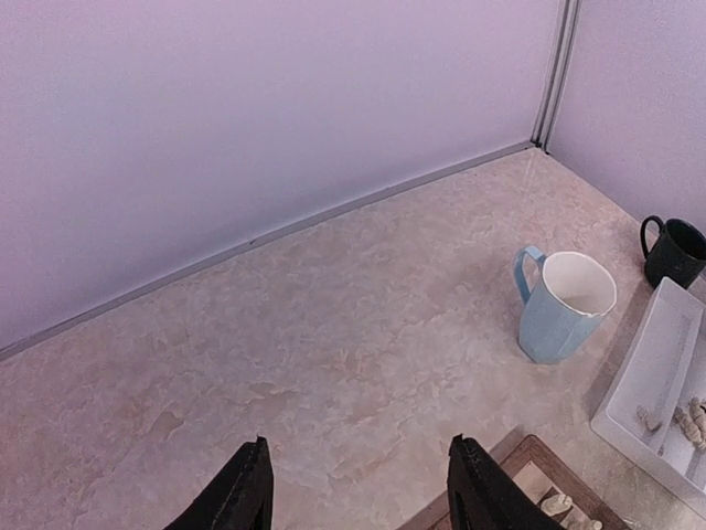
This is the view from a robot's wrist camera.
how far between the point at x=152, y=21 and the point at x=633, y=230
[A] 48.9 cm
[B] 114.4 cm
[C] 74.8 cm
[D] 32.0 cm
[C] 74.8 cm

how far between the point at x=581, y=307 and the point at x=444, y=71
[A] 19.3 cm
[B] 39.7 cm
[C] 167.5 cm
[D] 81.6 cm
[B] 39.7 cm

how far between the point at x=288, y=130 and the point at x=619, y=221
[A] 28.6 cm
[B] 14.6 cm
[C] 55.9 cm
[C] 55.9 cm

